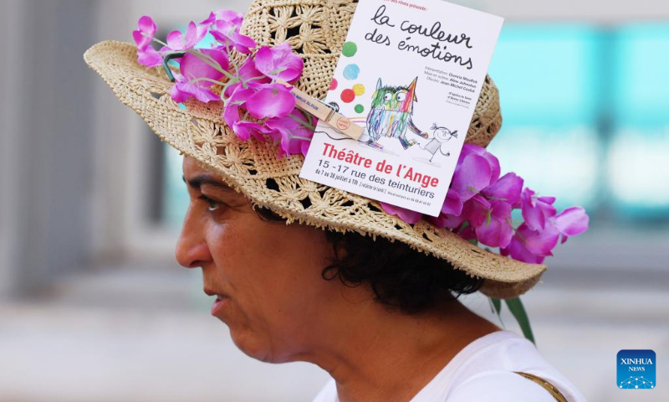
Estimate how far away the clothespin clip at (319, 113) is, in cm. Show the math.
Edges: (275, 80), (365, 136)
True size: about 7.8 cm
Size in pixels = sqrt((365 - 275)^2 + (136 - 80)^2) = 106 px
Focal length: about 3360 px
Distance from the camera = focal length * true size / size in pixels = 3360 * 7.8 / 106 = 247.2 cm
